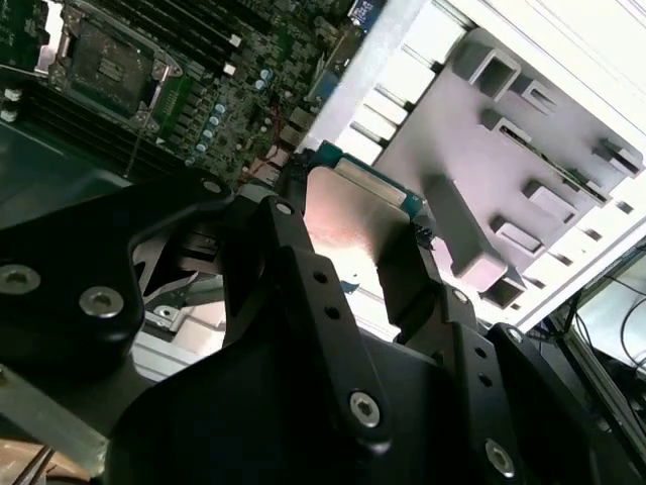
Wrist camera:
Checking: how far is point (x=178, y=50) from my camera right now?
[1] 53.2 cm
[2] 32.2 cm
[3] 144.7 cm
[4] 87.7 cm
[2]
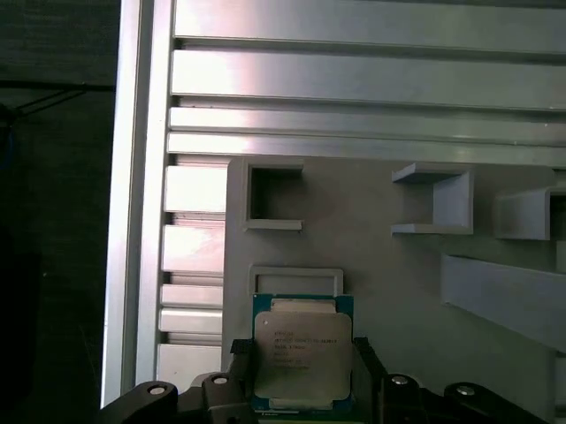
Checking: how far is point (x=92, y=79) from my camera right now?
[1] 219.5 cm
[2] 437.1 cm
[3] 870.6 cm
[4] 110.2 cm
[4]
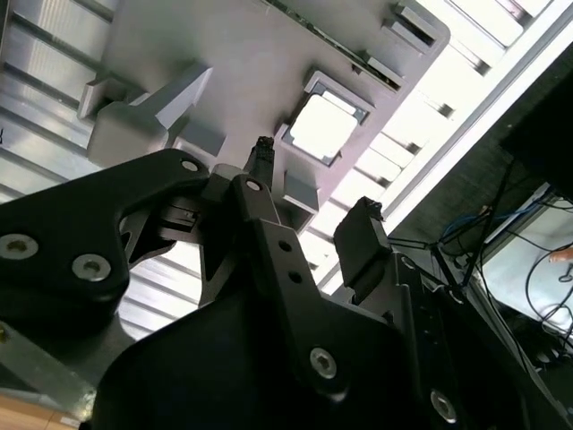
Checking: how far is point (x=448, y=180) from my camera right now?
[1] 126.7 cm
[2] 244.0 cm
[1]
